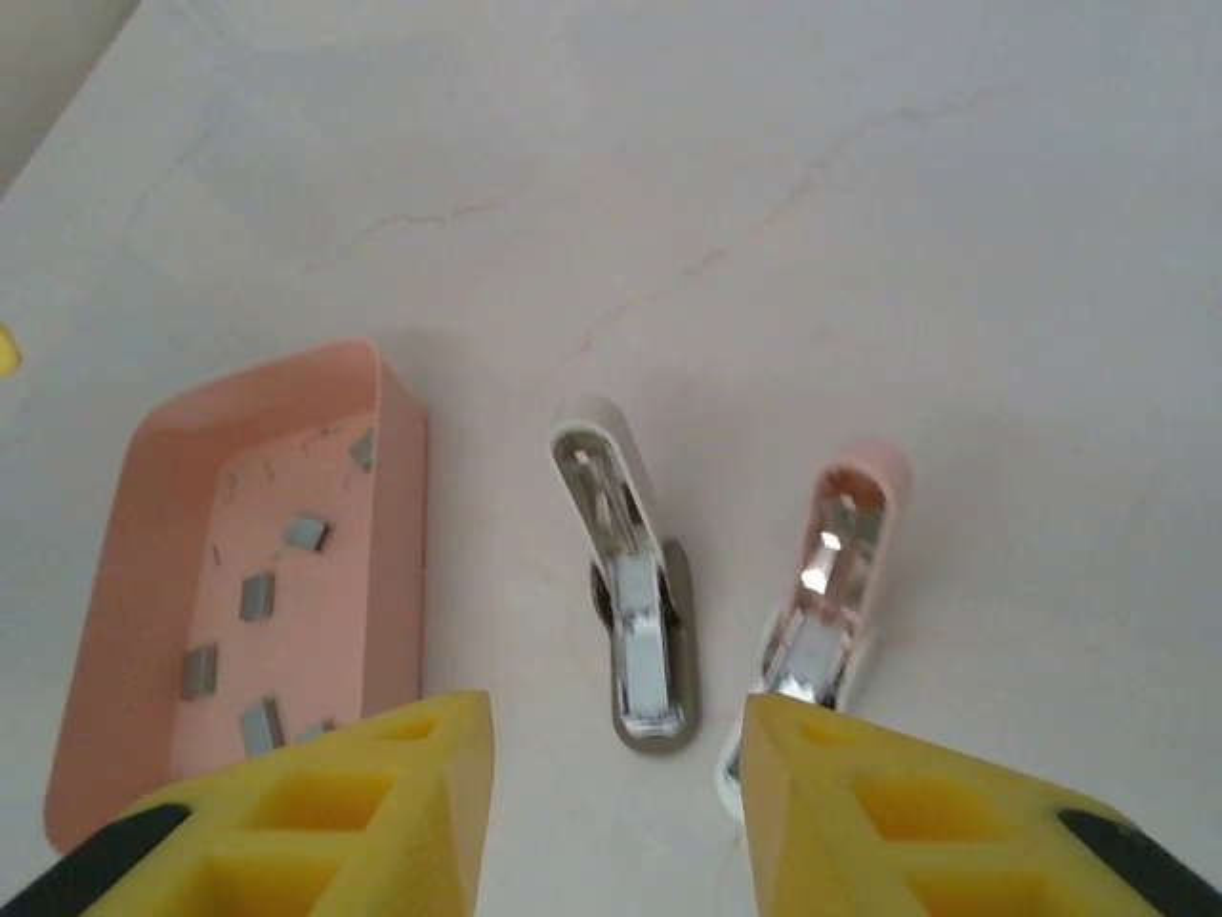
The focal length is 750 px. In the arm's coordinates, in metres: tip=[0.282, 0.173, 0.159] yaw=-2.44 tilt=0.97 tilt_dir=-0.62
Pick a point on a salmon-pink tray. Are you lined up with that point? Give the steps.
Salmon-pink tray: pixel (396, 556)
Spot straight below the gripper: (787, 786)
Offset right in the picture ≈ -0.128 m
Offset up in the picture ≈ 0.077 m
Picture right, in the arm's axes = (cos(yaw), sin(yaw)) = (cos(-2.44), sin(-2.44)) = (-0.764, -0.645)
Picture up, in the arm's axes = (-sin(yaw), cos(yaw)) = (0.645, -0.764)
Move = offset right × picture right + offset up × picture up = -0.128 × (-0.764, -0.645) + 0.077 × (0.645, -0.764) = (0.147, 0.024) m
Goal = tip + move = (0.282, 0.173) + (0.147, 0.024) = (0.429, 0.197) m
Length of the move = √(0.147² + 0.024²) = 0.149 m
Lined up (within 0.02 m)? 0.149 ≥ 0.02, so no
